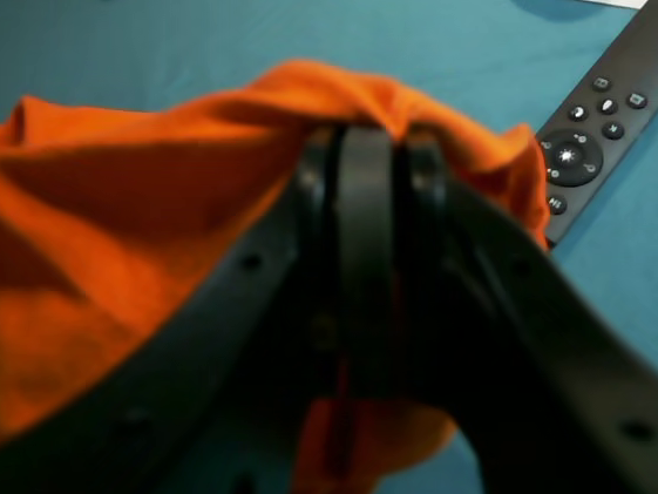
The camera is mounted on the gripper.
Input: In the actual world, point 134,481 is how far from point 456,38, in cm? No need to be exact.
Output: approximately 33 cm
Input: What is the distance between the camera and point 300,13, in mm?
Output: approximately 380 mm
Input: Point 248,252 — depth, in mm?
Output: approximately 87 mm
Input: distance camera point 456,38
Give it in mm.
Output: approximately 342 mm
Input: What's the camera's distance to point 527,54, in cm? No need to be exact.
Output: approximately 33 cm
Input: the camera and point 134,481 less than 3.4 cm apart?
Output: no
